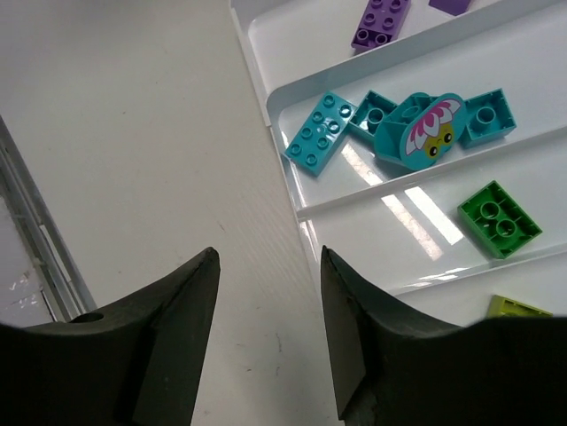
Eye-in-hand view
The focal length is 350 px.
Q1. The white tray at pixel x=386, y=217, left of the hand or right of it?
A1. Easy: right.

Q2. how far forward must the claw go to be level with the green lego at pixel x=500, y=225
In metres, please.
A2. The green lego at pixel x=500, y=225: 0.075 m.

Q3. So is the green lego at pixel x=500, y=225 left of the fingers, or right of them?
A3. Right, that's it.

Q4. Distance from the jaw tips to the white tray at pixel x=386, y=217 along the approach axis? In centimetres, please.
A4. Still 10.0 cm.

